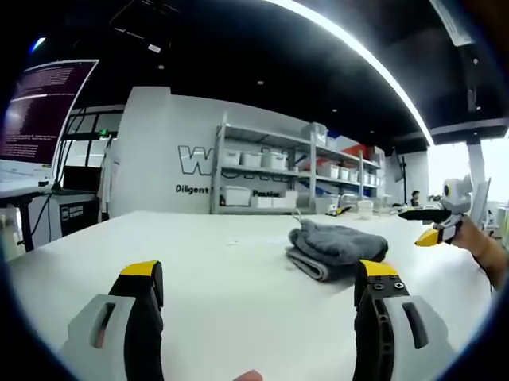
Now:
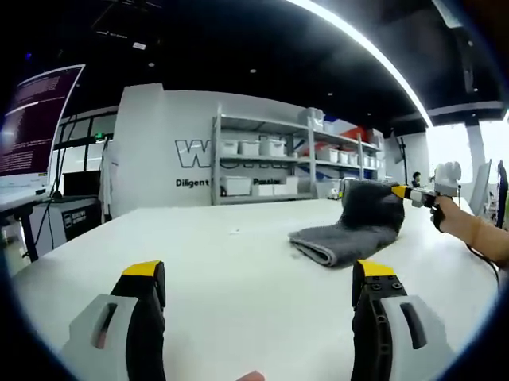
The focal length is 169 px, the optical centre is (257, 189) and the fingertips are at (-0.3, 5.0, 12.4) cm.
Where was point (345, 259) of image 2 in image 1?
[338, 274]
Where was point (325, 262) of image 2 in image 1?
[318, 277]
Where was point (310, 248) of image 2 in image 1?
[304, 263]
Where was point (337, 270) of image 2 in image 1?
[330, 284]
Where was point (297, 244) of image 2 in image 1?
[292, 258]
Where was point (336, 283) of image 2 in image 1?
[329, 298]
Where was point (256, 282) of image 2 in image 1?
[252, 293]
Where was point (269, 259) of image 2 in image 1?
[265, 271]
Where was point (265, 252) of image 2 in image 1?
[261, 263]
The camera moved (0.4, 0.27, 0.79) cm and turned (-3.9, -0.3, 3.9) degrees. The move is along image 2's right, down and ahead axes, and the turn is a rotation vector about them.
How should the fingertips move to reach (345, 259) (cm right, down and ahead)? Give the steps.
Same point in image 1: (338, 274)
Lens distortion: too large to triangulate
Depth by eye ~ 22.1 cm
Right of the camera ~ 13.8 cm
Down from the camera ~ 11.0 cm
From the fingertips = (right, down, depth) - fingertips = (13.8, 11.0, 22.1) - (-0.3, 5.0, 12.4) = (14.1, 6.0, 9.7) cm
If I closed now, would that point be between the fingertips? no
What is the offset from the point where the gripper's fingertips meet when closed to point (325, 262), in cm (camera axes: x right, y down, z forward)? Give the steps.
Same point in image 1: (318, 277)
Lens distortion: too large to triangulate
Depth by eye ~ 23.2 cm
Right of the camera ~ 10.7 cm
Down from the camera ~ 11.5 cm
From the fingertips = (right, down, depth) - fingertips = (10.7, 11.5, 23.2) - (-0.3, 5.0, 12.4) = (11.0, 6.5, 10.8) cm
If I closed now, would that point be between the fingertips? no
